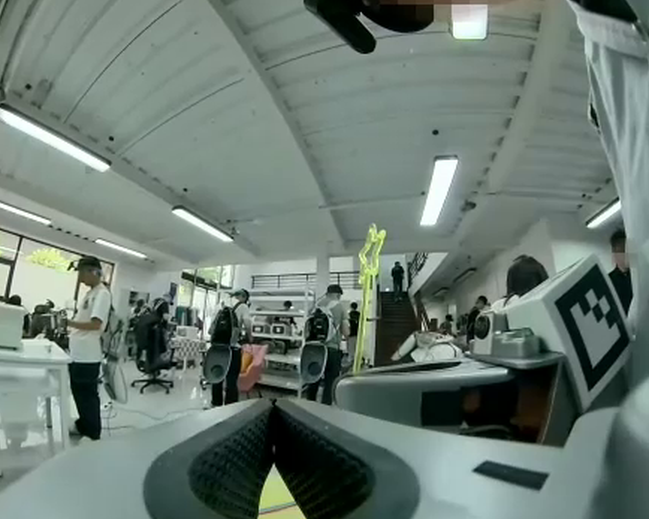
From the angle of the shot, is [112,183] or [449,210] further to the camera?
[449,210]

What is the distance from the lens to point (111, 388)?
46.31 inches

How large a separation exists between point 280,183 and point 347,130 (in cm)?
113.5

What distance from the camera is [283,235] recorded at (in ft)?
14.456

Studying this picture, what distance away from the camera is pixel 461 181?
2839mm

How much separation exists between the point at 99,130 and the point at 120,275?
157.12 inches

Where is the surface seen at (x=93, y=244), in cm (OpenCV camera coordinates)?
(-523.9, -55.2, 355.4)

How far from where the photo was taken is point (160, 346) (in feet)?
8.661

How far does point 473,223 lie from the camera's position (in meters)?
3.510

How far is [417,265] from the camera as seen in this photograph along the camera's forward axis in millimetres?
5557

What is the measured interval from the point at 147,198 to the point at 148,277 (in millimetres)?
3023

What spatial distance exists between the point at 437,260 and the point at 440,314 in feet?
5.454

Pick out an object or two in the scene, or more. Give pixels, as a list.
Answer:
- held stick (364,311)

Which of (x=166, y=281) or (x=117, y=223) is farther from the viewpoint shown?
(x=166, y=281)

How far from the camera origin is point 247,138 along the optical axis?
7.011ft

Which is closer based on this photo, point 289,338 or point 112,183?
point 112,183

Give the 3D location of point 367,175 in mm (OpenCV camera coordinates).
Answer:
(547, -1042, 2837)

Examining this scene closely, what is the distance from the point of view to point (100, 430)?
0.975m
